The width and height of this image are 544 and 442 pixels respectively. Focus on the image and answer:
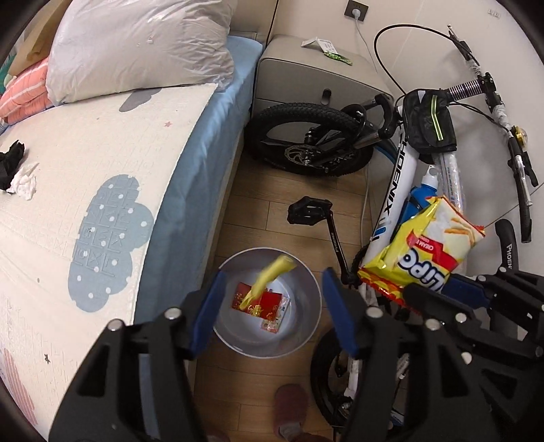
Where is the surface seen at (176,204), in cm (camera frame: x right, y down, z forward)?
(-11.2, -1.8, 22.3)

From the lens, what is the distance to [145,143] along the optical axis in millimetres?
226

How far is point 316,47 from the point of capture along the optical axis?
22.26 inches

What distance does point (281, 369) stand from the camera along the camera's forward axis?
0.540 meters

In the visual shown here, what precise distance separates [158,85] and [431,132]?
0.526 meters

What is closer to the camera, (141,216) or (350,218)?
(141,216)

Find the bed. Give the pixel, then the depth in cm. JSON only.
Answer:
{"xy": [189, 170], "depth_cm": 24.8}

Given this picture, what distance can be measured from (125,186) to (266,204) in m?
0.613

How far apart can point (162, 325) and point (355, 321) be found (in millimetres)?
77

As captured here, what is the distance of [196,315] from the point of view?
2.99 inches

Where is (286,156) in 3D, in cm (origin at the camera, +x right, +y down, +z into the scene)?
(4.7, -22.5, 71.4)

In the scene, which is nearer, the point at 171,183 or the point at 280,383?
the point at 171,183

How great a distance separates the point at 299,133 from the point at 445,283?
666 mm

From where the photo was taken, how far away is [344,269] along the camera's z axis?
1.393 feet

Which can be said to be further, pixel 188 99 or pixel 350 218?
pixel 350 218

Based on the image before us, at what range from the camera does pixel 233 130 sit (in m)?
0.416

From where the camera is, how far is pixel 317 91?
53.9 centimetres

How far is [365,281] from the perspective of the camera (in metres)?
0.131

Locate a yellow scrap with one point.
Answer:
[269,278]
